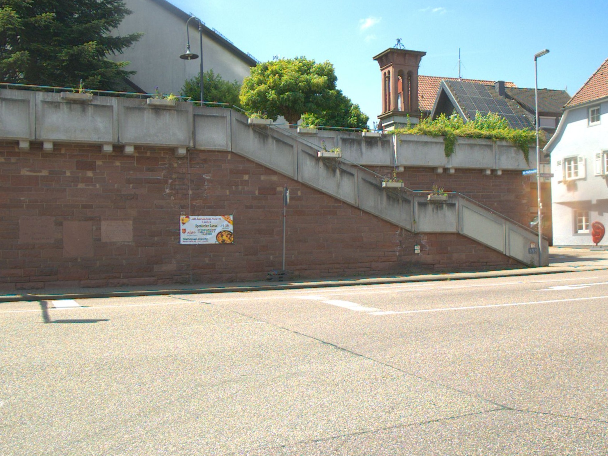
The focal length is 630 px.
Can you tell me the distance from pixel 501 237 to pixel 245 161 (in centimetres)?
1063

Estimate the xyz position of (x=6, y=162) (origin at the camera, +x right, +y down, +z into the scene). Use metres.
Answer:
(-8.34, -1.77, 17.97)

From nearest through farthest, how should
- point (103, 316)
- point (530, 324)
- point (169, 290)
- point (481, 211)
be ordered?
point (530, 324) < point (103, 316) < point (169, 290) < point (481, 211)

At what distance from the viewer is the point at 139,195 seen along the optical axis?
63.6 ft

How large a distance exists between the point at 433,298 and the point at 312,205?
8.93m

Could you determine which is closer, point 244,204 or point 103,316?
point 103,316

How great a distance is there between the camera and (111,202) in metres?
19.1

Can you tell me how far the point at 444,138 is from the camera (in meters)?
26.5

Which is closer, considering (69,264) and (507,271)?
(69,264)

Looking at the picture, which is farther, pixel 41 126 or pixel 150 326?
pixel 41 126

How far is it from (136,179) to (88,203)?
155 cm

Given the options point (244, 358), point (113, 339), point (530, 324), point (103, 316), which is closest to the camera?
point (244, 358)

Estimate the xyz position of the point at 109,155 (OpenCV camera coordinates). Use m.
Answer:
(-5.79, -2.05, 19.04)

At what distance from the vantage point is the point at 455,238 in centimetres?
2385

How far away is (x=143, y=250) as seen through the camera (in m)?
19.4

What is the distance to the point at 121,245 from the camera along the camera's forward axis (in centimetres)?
1913

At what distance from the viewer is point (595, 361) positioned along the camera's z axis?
6.92 metres

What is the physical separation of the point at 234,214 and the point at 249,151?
203 centimetres

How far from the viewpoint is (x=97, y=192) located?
18925mm

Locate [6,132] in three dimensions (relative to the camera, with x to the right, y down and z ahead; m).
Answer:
(-8.08, -2.46, 17.40)

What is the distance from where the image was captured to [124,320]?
10.6 metres

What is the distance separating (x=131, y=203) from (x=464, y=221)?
12238mm

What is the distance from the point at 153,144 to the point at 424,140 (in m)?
12.0
